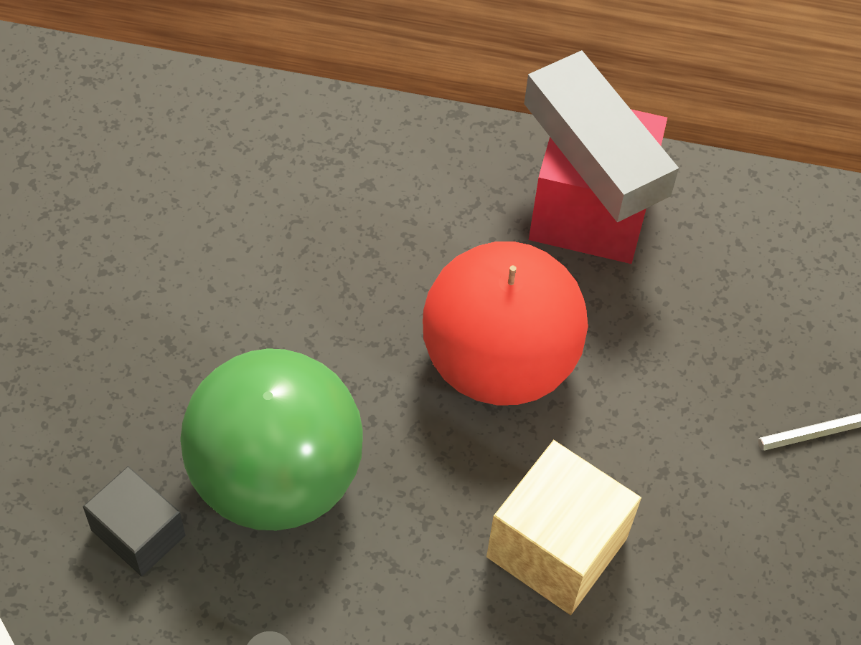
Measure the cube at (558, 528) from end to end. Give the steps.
Physical size ≈ 5.3 cm
Opposite edges: (522, 581), (599, 470)
Apparent size = √((599 - 522)² + (581 - 470)²) = 135 px
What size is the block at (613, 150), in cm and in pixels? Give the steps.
Physical size ≈ 7.4 cm
Opposite edges: (546, 65), (655, 204)
Apparent size = √((655 - 546)² + (204 - 65)²) = 177 px
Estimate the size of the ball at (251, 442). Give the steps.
Physical size ≈ 6.6 cm
Opposite edges: (182, 454), (361, 424)
Apparent size = √((361 - 182)² + (454 - 424)²) = 181 px
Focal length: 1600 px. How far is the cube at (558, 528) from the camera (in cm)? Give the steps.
Depth = focal length · physical size / apparent size = 1600 · 5.3 / 135 = 62.8 cm
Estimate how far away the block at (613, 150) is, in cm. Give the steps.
Depth = focal length · physical size / apparent size = 1600 · 7.4 / 177 = 66.9 cm
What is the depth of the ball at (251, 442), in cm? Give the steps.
Depth = focal length · physical size / apparent size = 1600 · 6.6 / 181 = 58.3 cm
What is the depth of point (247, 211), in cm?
70.2
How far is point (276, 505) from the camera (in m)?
0.580
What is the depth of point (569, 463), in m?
0.600
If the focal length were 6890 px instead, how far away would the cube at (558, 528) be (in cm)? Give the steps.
Depth = focal length · physical size / apparent size = 6890 · 5.3 / 135 = 270.5 cm
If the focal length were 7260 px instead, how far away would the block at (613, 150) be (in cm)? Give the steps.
Depth = focal length · physical size / apparent size = 7260 · 7.4 / 177 = 303.5 cm
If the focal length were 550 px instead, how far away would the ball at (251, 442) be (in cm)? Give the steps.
Depth = focal length · physical size / apparent size = 550 · 6.6 / 181 = 20.1 cm
